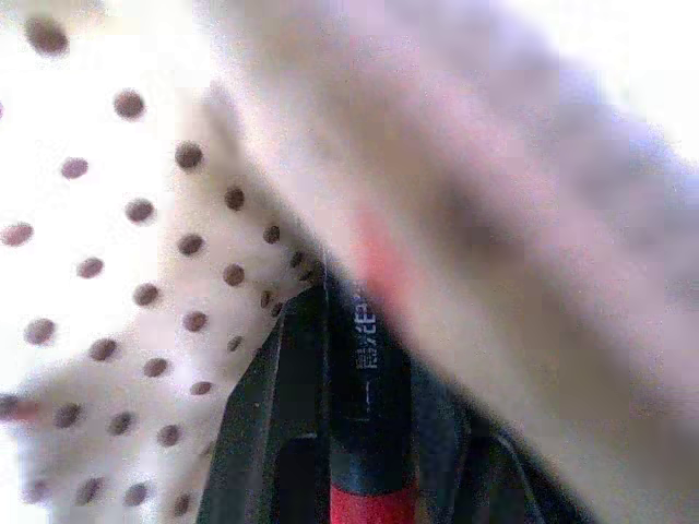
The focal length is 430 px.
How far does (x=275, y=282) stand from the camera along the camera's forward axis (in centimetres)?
8.6

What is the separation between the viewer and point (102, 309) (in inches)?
2.80

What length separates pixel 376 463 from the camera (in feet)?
0.263

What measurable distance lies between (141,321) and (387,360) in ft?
0.143

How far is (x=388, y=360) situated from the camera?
0.077 metres

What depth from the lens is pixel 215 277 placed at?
7.9 cm

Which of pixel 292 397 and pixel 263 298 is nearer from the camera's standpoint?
pixel 292 397

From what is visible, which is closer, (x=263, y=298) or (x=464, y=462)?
(x=464, y=462)

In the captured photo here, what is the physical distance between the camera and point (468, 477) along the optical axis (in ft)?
0.197

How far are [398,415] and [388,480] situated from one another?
14mm

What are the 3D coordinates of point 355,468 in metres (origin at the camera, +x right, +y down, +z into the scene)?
(0.002, 0.039, 0.081)

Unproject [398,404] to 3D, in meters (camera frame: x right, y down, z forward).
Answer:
(0.010, 0.026, 0.078)

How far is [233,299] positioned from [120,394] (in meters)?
0.025

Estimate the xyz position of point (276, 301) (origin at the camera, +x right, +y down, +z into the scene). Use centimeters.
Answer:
(-1.3, 0.8, 8.3)

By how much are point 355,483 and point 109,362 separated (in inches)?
1.96

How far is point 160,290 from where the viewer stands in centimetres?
7.5

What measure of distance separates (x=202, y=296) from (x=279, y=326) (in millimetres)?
16

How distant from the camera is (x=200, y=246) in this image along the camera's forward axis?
76 millimetres

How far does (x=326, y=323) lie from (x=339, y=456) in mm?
26

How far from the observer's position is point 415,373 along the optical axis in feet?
0.250
